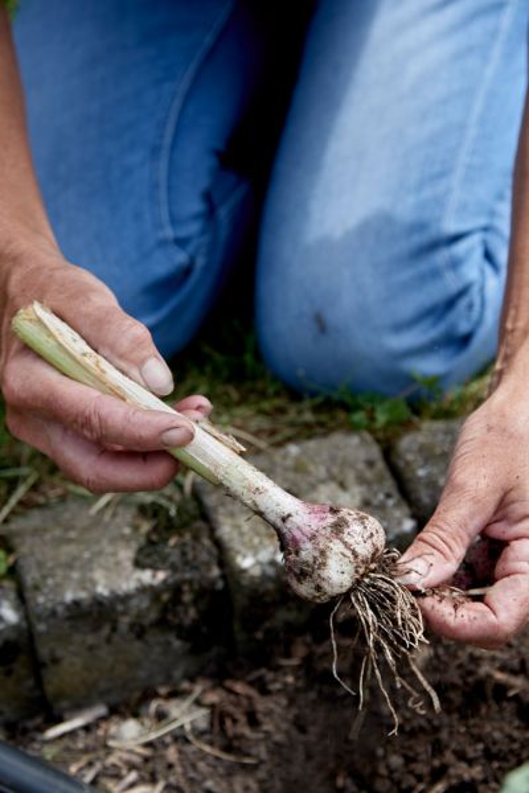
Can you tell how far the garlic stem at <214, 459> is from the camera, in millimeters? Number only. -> 794
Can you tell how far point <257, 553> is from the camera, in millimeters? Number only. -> 932
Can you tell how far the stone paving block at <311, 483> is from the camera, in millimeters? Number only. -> 969
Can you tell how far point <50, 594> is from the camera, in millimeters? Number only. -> 914
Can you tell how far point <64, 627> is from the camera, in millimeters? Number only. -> 919
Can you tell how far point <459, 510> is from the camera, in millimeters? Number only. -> 772
